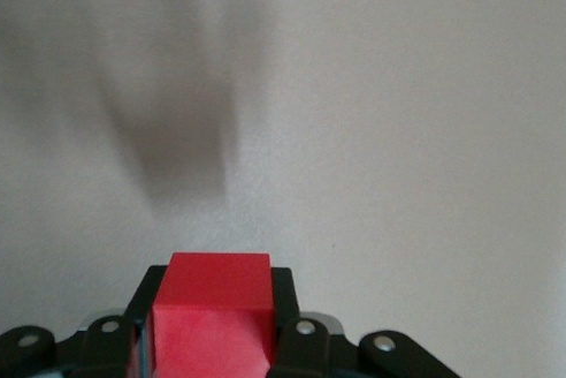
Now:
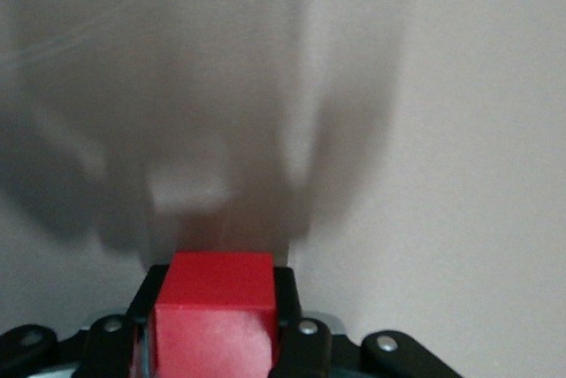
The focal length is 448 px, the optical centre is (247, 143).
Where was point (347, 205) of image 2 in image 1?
hidden
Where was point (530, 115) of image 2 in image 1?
[296, 224]
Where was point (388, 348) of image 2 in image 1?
on the gripper
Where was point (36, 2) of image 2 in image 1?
out of view
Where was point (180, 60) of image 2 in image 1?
[61, 241]
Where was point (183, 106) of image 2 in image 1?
[71, 267]
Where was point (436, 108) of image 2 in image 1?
[235, 233]
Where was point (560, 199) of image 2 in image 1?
[334, 267]
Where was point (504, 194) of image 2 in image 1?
[297, 271]
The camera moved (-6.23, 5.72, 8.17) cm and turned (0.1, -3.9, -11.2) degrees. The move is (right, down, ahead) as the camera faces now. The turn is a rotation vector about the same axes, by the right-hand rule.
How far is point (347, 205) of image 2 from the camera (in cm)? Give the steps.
In image 1: hidden, so can't triangulate
Depth by eye ≈ 15.9 cm
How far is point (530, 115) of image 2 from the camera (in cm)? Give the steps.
In image 1: (296, 224)
Lens distortion: small
With the camera's turn undone = (296, 224) rotated by (-0.1, 3.9, 11.2) degrees = (310, 237)
Disparity in x = 310 − 530 = -220 px
Pixels from centre = 310 − 247 = 63 px
Depth = (focal length × move right − pixels from centre × move ahead) / disparity = (448 × (-6.23) − 63 × 8.17) / (-220) = (-2791.04 − 514.71) / (-220) = -3305.75 / (-220) = 15.0 cm
